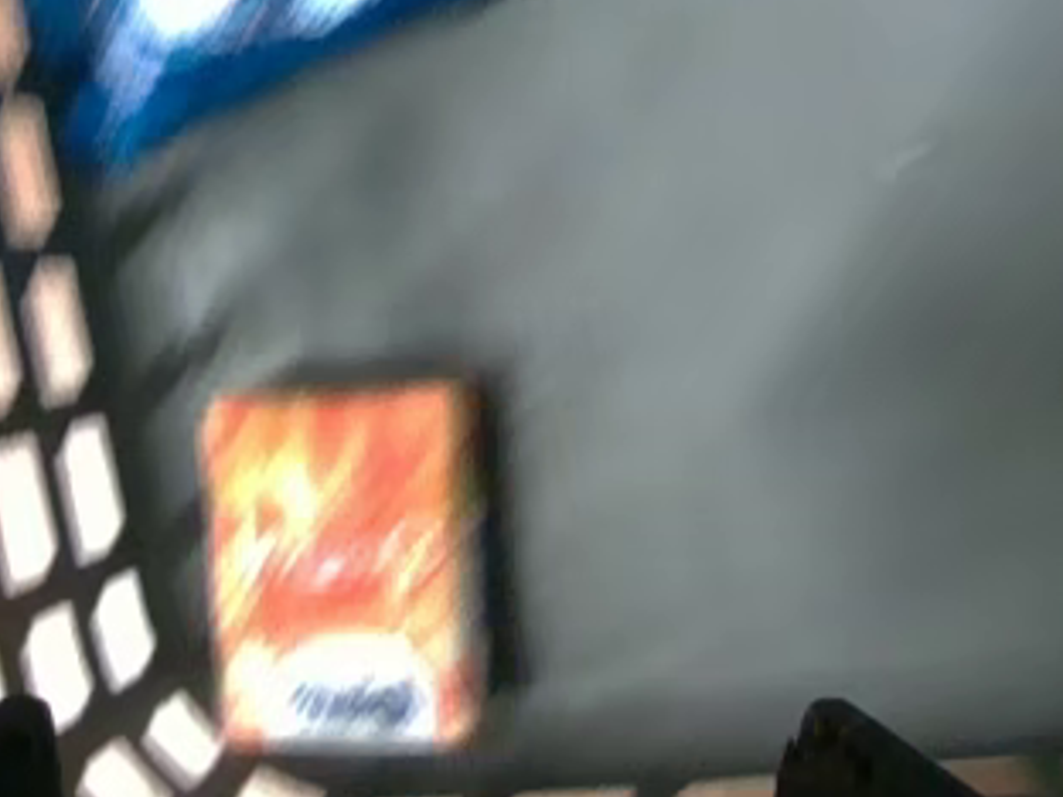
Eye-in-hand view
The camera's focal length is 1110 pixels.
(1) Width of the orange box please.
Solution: 0.058 metres
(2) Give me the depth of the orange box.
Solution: 0.230 metres
